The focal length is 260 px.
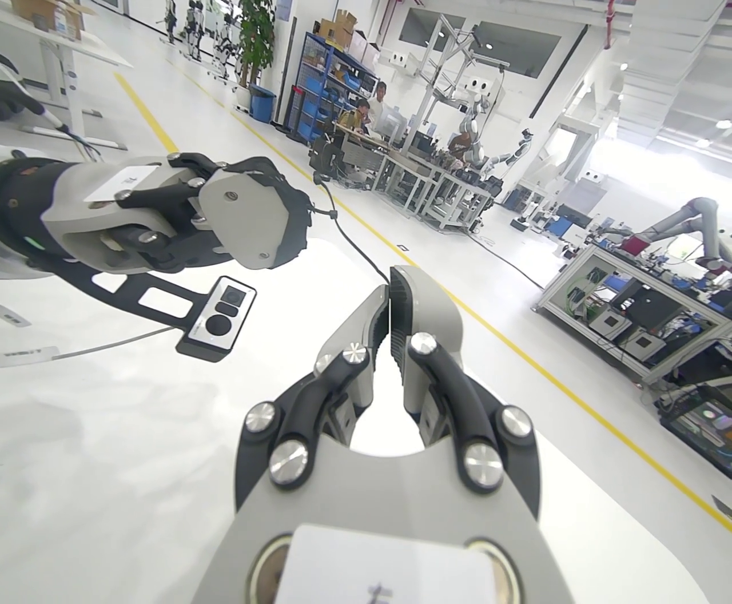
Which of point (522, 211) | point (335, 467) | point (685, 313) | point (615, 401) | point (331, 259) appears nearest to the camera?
point (335, 467)

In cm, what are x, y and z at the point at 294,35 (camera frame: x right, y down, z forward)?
(-144.1, -379.4, 391.8)

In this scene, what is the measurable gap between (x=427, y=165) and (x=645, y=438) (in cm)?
376.7

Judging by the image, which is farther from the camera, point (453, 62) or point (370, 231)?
point (453, 62)

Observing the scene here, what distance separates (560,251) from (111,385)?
664.9 centimetres

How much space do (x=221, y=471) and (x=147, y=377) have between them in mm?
146

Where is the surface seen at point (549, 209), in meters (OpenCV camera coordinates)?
(3.696, -1.665, 5.814)

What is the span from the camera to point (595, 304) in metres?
2.808

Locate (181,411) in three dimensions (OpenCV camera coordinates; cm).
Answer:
(-23.7, 14.8, 29.3)

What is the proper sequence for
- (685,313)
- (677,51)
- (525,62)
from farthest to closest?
(525,62), (677,51), (685,313)

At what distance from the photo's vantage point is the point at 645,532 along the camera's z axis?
0.423 m

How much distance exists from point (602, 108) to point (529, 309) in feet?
15.658

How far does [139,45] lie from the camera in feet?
13.570

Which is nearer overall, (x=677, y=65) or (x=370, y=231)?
(x=370, y=231)

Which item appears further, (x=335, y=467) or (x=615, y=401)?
(x=615, y=401)

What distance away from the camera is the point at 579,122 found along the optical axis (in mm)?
5022

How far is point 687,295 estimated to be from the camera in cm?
231.9

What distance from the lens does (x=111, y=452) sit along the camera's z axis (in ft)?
0.799

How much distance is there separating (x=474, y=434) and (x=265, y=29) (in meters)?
5.938

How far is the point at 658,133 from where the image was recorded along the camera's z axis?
4681mm

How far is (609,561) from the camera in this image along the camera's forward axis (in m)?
0.361

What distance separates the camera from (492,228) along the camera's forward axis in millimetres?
5332

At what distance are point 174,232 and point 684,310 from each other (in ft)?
12.311
